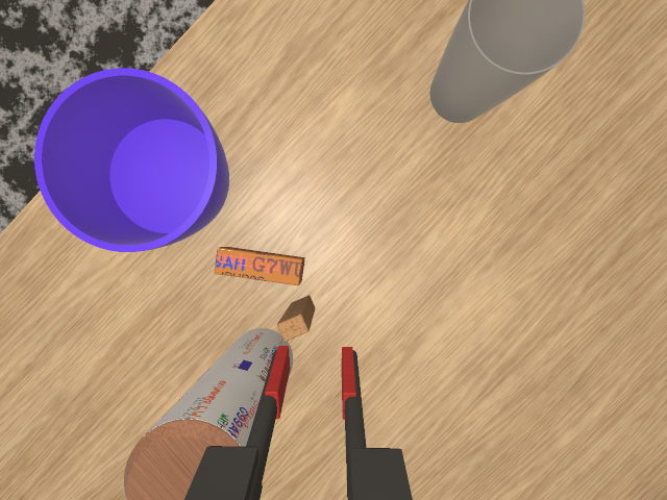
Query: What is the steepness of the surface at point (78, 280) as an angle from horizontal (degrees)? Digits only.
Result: 0
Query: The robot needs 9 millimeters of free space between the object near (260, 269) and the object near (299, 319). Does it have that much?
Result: yes
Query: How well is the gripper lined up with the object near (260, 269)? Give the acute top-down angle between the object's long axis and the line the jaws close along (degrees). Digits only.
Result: 8
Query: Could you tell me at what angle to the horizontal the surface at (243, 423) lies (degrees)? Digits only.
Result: 90
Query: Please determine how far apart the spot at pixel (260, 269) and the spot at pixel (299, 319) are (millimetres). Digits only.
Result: 61
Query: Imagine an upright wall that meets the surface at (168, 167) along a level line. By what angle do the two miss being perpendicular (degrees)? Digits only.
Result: 0
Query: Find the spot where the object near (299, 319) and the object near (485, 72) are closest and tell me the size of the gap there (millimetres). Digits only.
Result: 179
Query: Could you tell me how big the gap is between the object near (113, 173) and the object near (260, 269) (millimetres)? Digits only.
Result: 18
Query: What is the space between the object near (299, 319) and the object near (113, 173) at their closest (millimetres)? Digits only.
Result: 86
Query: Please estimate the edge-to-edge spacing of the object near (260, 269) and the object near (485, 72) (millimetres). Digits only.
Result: 160
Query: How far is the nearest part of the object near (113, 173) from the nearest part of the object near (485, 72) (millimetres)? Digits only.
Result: 161
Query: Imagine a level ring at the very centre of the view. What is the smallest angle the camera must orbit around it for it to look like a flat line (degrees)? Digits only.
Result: 88
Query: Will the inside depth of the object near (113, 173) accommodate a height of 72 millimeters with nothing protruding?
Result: no
